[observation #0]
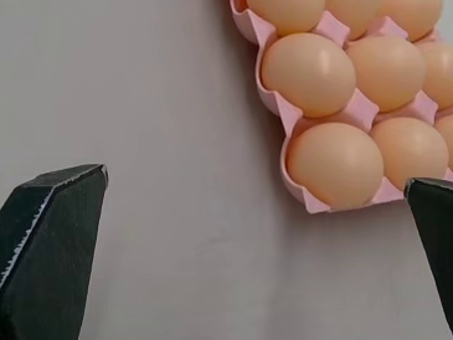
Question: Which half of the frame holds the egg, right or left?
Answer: right

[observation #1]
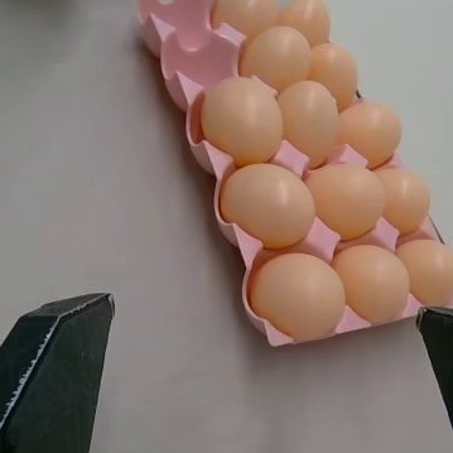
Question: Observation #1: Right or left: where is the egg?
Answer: right

